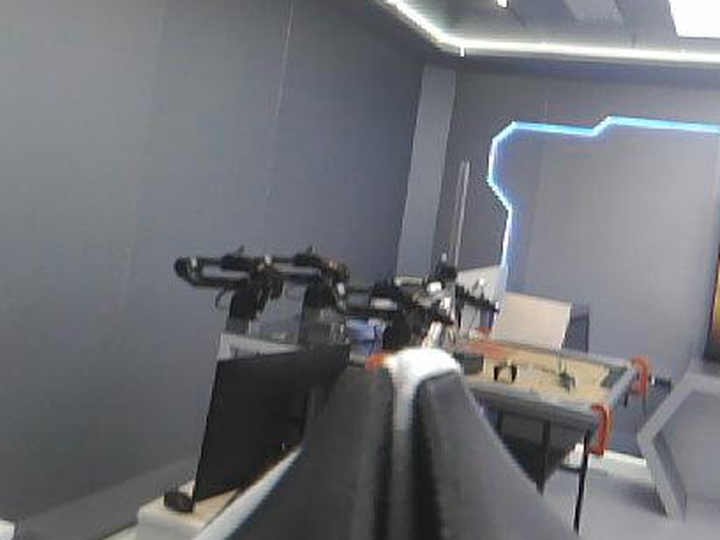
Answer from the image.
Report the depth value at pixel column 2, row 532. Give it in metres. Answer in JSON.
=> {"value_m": 2.418}
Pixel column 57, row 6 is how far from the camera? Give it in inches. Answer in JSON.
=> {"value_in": 111.1}
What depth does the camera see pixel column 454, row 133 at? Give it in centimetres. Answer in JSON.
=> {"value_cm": 557.1}
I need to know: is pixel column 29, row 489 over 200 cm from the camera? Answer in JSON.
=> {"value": true}
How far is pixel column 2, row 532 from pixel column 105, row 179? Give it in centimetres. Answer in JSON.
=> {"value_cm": 125.9}
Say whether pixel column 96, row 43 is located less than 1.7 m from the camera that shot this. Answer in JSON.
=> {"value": false}
